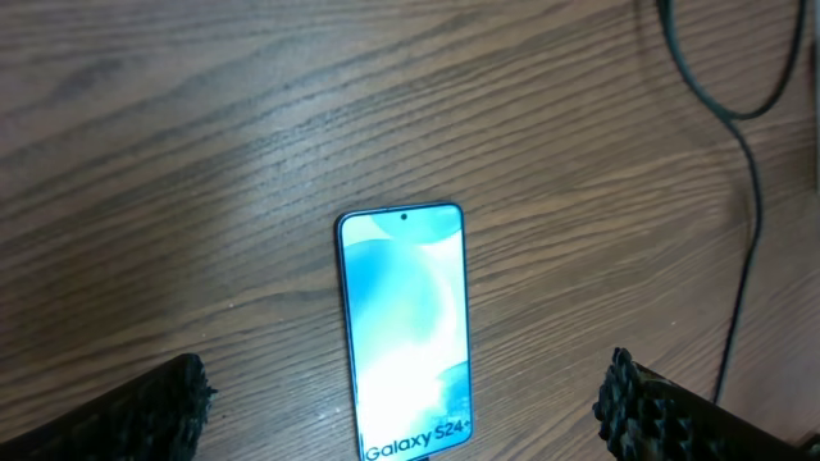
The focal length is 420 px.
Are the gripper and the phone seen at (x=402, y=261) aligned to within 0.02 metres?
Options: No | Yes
No
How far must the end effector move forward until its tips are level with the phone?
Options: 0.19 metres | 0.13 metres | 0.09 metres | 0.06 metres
0.13 metres
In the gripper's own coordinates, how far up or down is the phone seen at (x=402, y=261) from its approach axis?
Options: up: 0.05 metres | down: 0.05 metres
down: 0.05 metres
